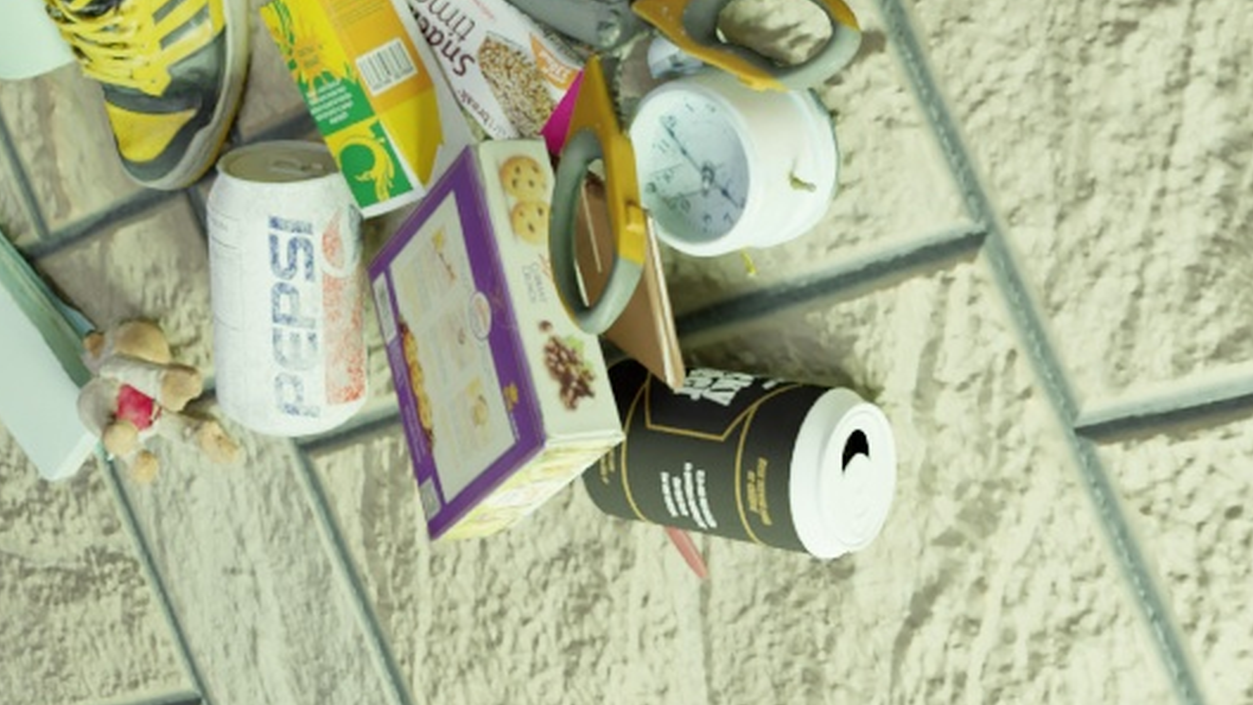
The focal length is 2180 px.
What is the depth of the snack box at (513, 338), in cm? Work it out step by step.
Edge pixels: (452, 160), (531, 515)
Actual span: about 16.6 cm
Span in pixels = sqrt((531 - 452)^2 + (515 - 160)^2) = 364 px
Depth = focal length * actual span / span in pixels = 2180 * 16.6 / 364 = 99.4 cm
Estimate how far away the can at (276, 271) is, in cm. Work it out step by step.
Edge pixels: (280, 141), (293, 437)
Actual span: about 15.1 cm
Span in pixels = sqrt((293 - 280)^2 + (437 - 141)^2) = 296 px
Depth = focal length * actual span / span in pixels = 2180 * 15.1 / 296 = 111.2 cm
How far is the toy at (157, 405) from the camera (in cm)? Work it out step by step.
Edge pixels: (142, 318), (217, 462)
Actual span: about 9.2 cm
Span in pixels = sqrt((217 - 142)^2 + (462 - 318)^2) = 162 px
Depth = focal length * actual span / span in pixels = 2180 * 9.2 / 162 = 123.8 cm
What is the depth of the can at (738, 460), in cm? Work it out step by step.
Edge pixels: (586, 470), (882, 530)
Actual span: about 13.2 cm
Span in pixels = sqrt((882 - 586)^2 + (530 - 470)^2) = 302 px
Depth = focal length * actual span / span in pixels = 2180 * 13.2 / 302 = 95.3 cm
